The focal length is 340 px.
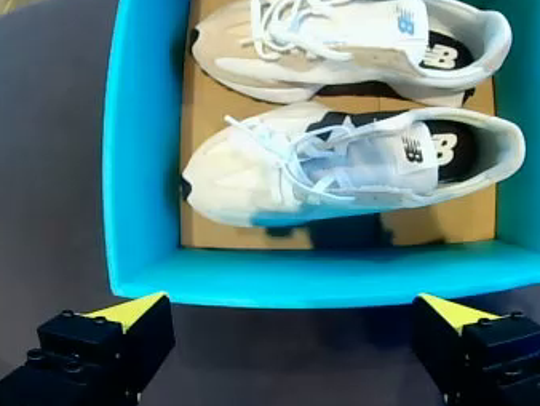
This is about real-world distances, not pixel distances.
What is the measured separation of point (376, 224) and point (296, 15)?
8.60 inches

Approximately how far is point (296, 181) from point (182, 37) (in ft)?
0.683

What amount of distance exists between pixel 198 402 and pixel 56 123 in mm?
391

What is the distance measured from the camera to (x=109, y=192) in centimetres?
20.9

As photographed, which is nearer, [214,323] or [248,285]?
[248,285]

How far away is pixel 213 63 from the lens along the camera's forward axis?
0.274 meters

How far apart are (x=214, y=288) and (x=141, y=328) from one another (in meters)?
0.130

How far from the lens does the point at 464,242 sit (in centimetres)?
33.0

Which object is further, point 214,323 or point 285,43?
point 214,323

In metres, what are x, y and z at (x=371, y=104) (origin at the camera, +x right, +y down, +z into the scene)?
(0.104, -0.101, 0.325)

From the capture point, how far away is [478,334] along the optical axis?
0.070 meters

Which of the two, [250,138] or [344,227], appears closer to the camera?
[250,138]

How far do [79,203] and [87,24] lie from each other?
22.6 centimetres

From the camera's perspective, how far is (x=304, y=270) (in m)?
0.269

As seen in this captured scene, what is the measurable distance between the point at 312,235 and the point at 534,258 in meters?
0.225

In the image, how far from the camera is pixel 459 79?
23.3 centimetres

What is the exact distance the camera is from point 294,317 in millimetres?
354

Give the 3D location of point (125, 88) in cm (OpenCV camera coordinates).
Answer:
(-10.5, -8.0, 21.7)

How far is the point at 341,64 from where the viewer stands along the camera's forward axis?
23.9 centimetres

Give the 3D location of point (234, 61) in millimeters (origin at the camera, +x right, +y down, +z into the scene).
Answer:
(-32, -119, 267)

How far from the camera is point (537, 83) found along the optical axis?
0.231m
